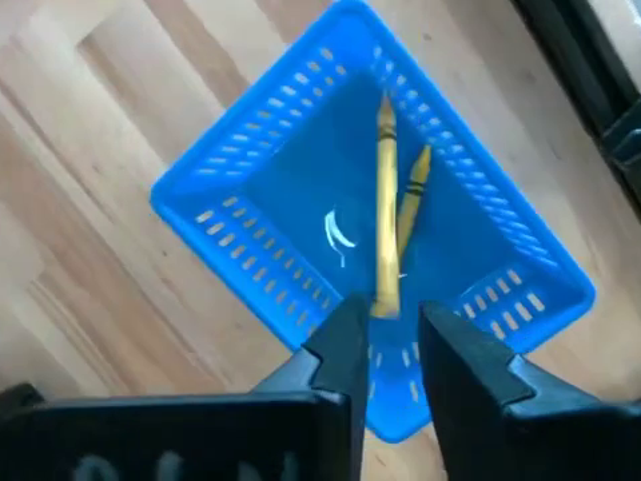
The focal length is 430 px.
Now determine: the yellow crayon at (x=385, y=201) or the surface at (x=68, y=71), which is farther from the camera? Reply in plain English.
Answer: The surface at (x=68, y=71) is further.
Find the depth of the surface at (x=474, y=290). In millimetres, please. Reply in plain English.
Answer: Maybe 219 mm.
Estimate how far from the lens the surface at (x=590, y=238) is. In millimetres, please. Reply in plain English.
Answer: The camera is 212 mm from the surface at (x=590, y=238).
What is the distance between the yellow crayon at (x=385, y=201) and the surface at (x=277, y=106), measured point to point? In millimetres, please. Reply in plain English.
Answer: Around 64 mm.
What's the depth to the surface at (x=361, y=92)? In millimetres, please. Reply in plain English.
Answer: Roughly 208 mm from the viewpoint.
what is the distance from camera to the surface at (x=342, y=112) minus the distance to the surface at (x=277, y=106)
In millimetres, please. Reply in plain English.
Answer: 32 mm farther.
